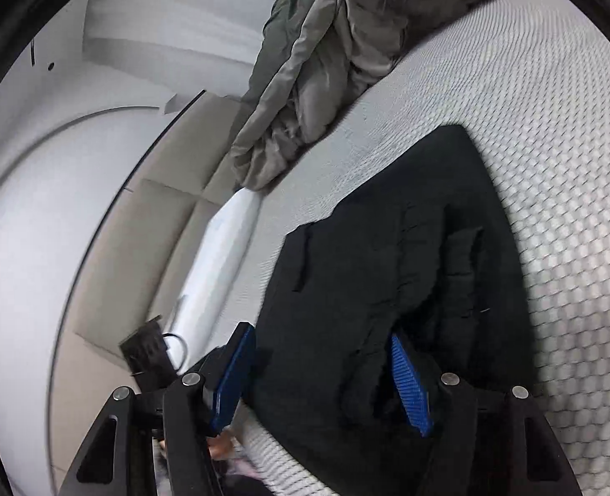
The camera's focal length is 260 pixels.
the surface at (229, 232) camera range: 90.6 cm
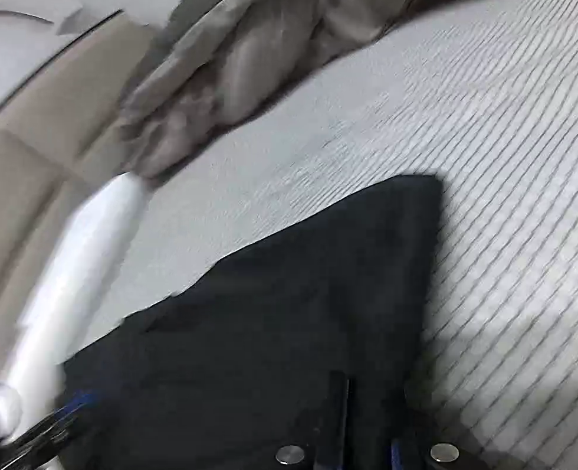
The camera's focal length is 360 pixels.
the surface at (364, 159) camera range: 28.4 cm
